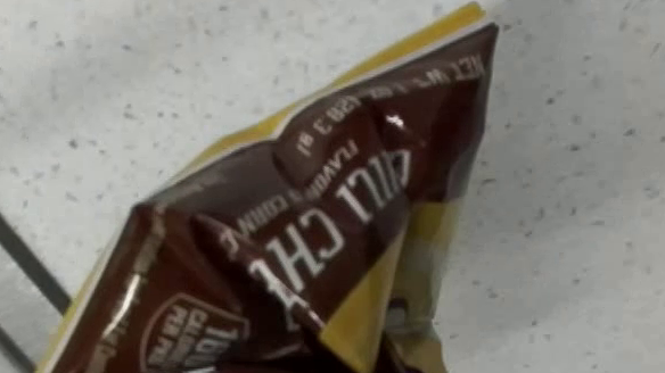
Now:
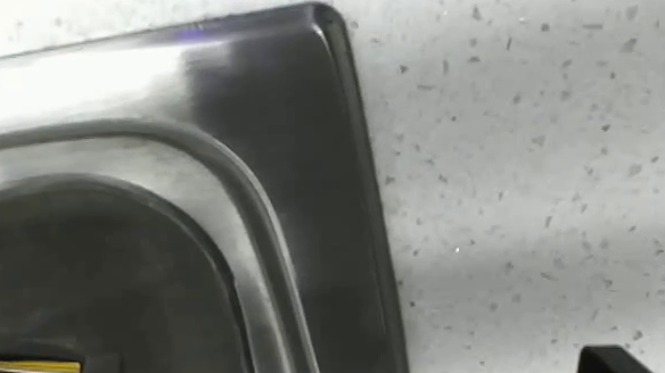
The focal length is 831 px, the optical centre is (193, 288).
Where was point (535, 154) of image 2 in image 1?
out of view
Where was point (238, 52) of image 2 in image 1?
out of view
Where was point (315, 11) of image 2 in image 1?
out of view
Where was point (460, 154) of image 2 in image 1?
out of view
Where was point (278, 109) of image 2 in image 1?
out of view
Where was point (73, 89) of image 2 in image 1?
out of view
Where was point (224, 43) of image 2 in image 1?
out of view
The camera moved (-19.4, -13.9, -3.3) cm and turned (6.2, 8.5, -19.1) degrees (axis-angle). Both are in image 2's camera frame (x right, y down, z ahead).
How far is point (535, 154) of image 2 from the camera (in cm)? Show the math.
Same point in image 1: out of view, so can't triangulate
Depth: about 24.8 cm
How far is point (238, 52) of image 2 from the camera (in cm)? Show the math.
Same point in image 1: out of view, so can't triangulate
Depth: about 23.7 cm
